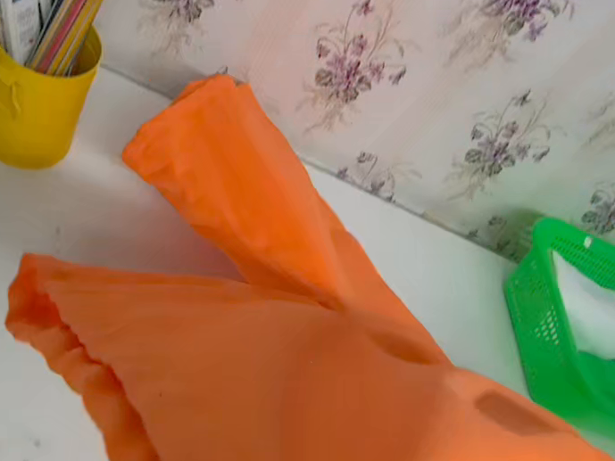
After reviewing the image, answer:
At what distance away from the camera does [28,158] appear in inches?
20.93

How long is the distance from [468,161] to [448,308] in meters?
0.183

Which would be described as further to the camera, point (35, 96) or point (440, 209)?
point (440, 209)

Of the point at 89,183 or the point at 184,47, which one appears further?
the point at 184,47

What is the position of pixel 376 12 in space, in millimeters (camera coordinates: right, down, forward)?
(73, -224, 659)

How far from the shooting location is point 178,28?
665 mm

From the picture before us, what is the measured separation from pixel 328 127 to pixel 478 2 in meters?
0.220

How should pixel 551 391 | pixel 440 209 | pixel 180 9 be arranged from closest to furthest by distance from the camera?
pixel 180 9
pixel 551 391
pixel 440 209

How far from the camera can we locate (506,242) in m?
0.914

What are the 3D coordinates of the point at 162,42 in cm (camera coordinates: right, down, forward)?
(-16.9, -20.3, 67.6)

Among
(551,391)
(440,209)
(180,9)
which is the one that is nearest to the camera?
(180,9)

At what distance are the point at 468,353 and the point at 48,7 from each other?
57.9 centimetres

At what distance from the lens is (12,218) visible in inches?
20.18

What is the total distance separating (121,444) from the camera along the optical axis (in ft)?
0.377

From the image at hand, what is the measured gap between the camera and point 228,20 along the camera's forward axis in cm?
66.1

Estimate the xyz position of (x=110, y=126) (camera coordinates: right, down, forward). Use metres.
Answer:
(-0.213, -0.105, 0.628)

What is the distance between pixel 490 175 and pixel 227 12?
40.6 centimetres

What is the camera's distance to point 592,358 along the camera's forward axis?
2.728 feet

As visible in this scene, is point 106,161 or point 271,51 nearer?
point 106,161

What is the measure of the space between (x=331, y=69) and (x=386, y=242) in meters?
0.218

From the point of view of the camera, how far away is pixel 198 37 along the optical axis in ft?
2.208

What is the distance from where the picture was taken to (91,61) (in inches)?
20.90

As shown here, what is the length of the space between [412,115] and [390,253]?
6.49 inches
